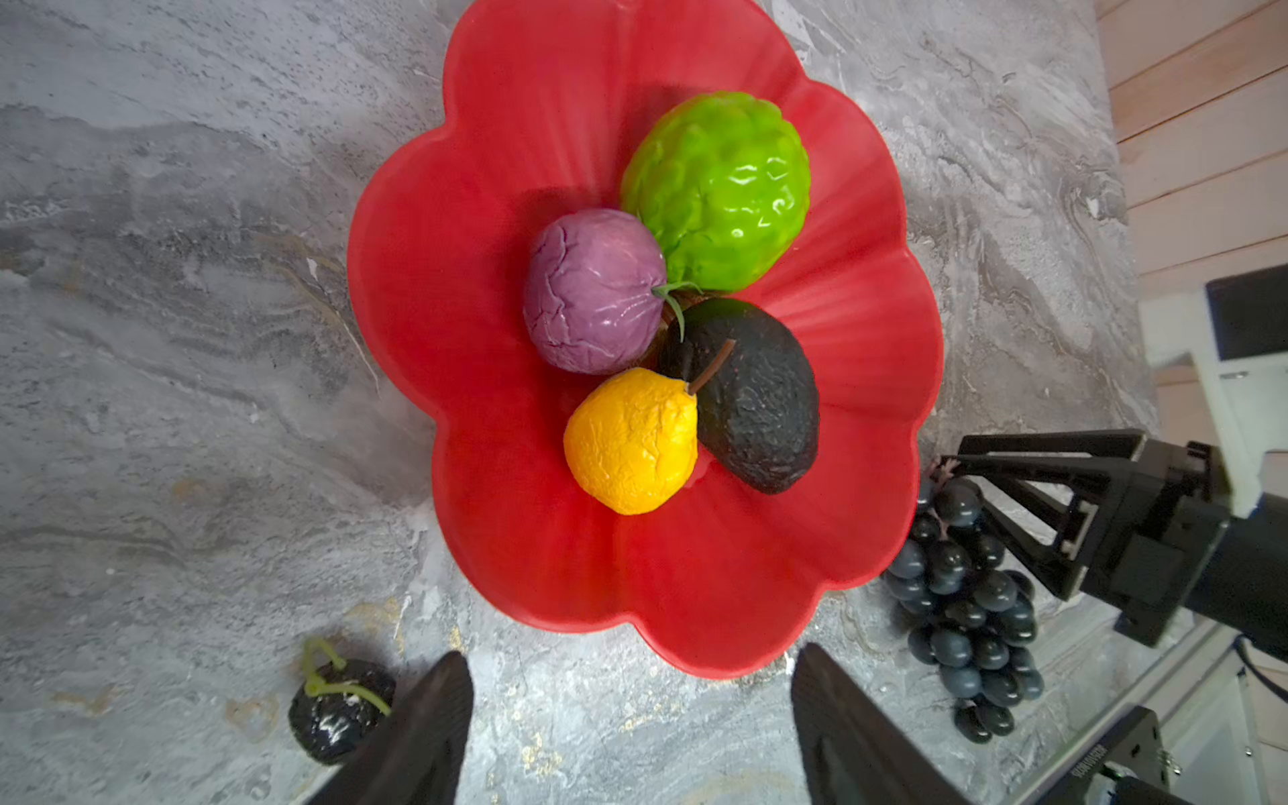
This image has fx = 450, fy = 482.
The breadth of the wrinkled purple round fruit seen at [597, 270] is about 5cm.
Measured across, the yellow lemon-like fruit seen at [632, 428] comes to 5cm.
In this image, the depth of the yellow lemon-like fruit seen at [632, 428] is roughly 16cm.
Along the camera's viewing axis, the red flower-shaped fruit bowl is 17cm out.
